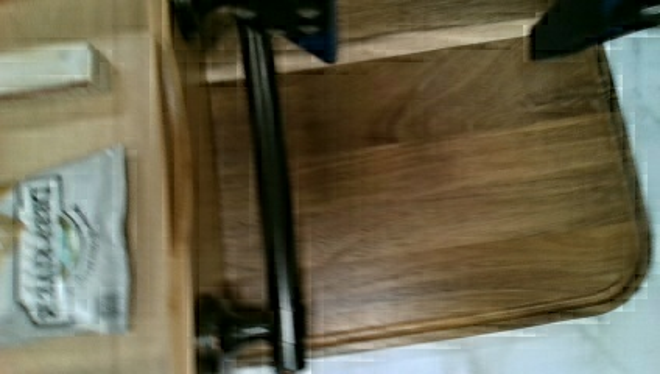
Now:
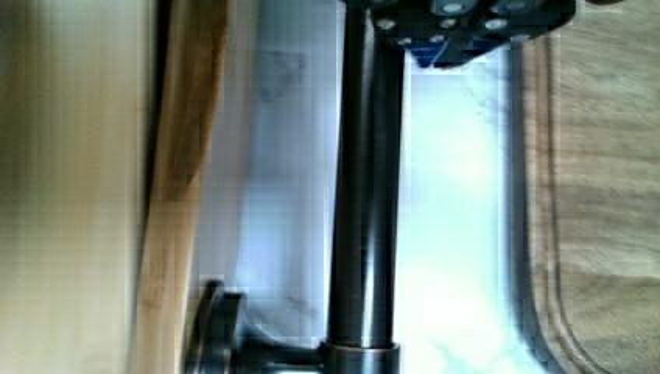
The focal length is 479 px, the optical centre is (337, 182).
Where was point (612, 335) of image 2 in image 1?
hidden
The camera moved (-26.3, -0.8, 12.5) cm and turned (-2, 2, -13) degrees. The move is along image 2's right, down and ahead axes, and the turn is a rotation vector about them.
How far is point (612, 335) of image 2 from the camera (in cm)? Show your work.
In image 1: hidden, so can't triangulate
Depth ≈ 22.4 cm
